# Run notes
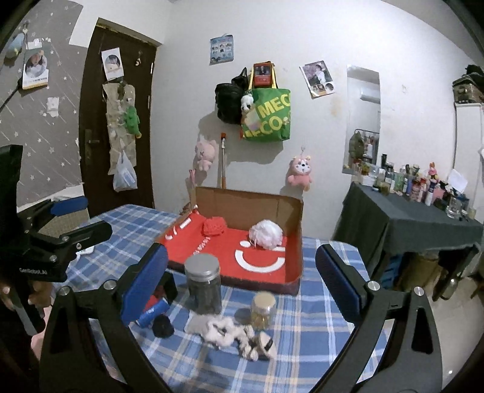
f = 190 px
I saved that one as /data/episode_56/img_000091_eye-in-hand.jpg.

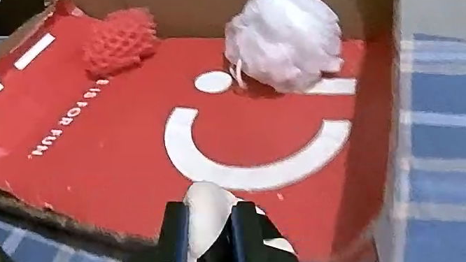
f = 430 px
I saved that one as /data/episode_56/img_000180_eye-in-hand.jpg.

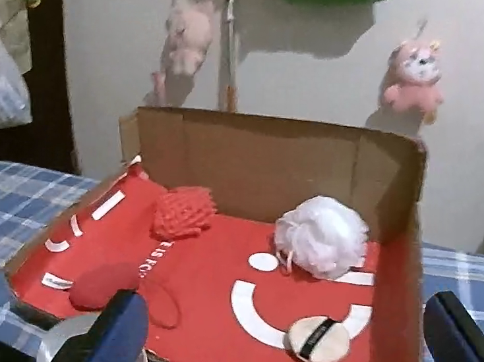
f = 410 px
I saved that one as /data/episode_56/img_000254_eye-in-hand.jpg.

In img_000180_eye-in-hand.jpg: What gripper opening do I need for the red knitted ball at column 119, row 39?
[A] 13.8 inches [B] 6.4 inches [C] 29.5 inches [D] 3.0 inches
[D]
